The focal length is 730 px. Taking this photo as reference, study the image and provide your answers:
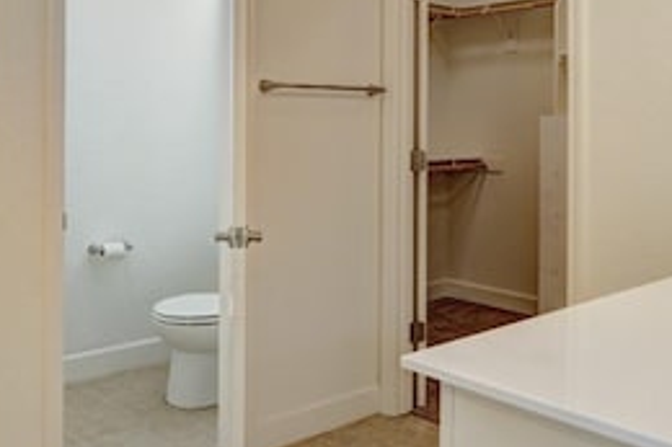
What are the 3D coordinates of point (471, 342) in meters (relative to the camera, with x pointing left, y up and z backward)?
(-0.22, -0.20, -1.40)

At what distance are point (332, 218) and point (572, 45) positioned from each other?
107 cm

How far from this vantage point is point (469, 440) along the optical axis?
4.24ft

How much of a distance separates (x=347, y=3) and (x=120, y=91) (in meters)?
1.17

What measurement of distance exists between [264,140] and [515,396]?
1.69 meters

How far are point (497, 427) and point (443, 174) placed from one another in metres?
3.90

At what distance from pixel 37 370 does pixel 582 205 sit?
1.84 metres

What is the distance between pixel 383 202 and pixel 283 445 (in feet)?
3.40

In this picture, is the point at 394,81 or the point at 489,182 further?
the point at 489,182

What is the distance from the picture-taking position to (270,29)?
2658 millimetres

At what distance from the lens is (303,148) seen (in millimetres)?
2851

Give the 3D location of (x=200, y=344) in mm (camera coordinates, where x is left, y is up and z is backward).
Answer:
(569, -487, -3053)

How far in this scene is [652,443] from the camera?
3.55 feet

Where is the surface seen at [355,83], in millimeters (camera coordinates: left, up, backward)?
(-67, 576, -3028)

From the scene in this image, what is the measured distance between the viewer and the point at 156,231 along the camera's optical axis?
141 inches

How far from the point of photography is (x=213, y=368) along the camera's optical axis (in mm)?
3186

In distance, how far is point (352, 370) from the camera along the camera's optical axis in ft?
10.5

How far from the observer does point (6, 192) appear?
1.99 meters

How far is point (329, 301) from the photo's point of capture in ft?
10.0

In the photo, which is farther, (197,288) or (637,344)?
(197,288)

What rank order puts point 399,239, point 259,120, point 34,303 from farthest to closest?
point 399,239 > point 259,120 > point 34,303

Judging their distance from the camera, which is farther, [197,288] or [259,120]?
[197,288]

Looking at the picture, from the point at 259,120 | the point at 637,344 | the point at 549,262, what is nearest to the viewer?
the point at 637,344
